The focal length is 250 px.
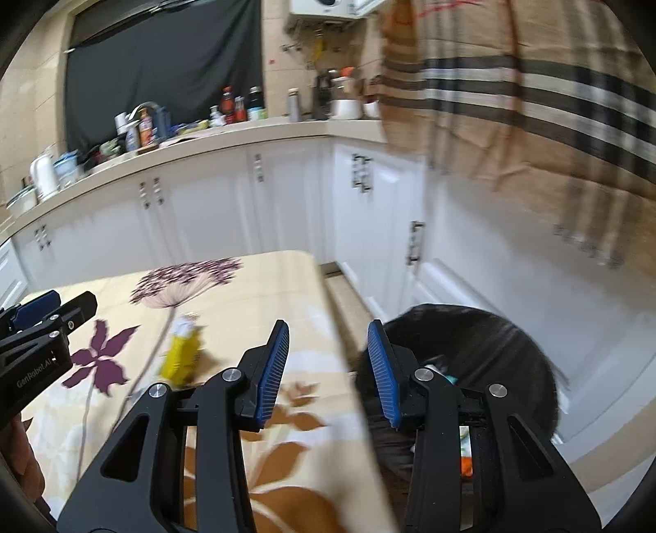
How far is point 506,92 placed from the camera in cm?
20.2

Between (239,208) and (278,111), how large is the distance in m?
0.74

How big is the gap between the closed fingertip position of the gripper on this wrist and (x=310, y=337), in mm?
97

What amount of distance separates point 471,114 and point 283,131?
2.560ft

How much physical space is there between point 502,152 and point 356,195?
0.66 m

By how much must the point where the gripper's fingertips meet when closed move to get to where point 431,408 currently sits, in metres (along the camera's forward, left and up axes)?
(-0.069, -0.029, -0.006)

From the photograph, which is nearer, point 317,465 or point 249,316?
point 317,465

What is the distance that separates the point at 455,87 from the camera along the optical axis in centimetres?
28.6

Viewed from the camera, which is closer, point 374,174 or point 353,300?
point 374,174

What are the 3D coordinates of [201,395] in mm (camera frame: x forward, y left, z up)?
(64, 40, -41)

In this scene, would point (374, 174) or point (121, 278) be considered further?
point (374, 174)

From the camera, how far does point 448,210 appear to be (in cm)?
46.8

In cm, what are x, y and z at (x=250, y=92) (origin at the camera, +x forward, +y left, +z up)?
(122.6, 47.9, 104.9)

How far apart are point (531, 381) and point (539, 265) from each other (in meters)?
0.17

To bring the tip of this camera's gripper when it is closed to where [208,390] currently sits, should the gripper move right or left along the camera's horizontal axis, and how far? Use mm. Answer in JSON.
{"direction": "left", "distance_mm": 39}

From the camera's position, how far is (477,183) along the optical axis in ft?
1.00

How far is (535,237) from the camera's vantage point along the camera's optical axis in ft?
0.93

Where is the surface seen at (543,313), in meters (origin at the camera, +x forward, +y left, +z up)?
(0.282, -0.330, -0.075)

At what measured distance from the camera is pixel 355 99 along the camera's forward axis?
3.394 ft

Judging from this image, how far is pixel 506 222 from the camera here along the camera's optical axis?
0.33 m

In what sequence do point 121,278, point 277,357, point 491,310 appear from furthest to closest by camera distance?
point 491,310 → point 121,278 → point 277,357

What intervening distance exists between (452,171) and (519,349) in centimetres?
29.2

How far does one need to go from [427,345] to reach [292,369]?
0.25 m

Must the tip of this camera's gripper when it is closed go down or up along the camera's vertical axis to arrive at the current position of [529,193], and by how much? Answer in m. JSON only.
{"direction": "up", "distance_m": 0.124}

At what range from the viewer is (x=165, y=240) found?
3.122 feet

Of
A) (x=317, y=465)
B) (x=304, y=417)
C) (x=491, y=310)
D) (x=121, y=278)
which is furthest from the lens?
(x=491, y=310)

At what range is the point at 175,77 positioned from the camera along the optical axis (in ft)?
3.28
